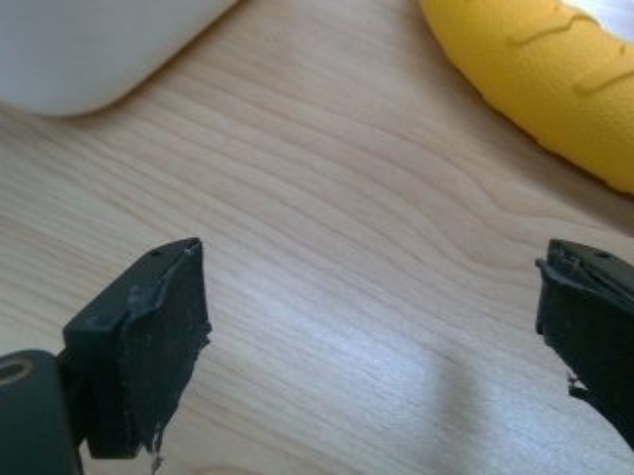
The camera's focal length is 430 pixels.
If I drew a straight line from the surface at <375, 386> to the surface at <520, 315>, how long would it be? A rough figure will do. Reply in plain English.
Measured point to point, the surface at <375, 386> and the surface at <520, 315> are 0.05 m apart.
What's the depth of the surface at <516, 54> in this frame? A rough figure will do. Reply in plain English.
The photo places the surface at <516, 54> at a depth of 0.15 m.
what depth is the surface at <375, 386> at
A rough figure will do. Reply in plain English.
Along the camera's viewing axis, the surface at <375, 386> is 0.12 m out.
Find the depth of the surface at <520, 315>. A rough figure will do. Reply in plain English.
From where the picture was taken, the surface at <520, 315> is about 0.13 m away.
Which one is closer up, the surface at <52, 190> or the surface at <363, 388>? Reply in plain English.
Looking at the surface at <52, 190> and the surface at <363, 388>, what sits nearer the lens is the surface at <363, 388>.
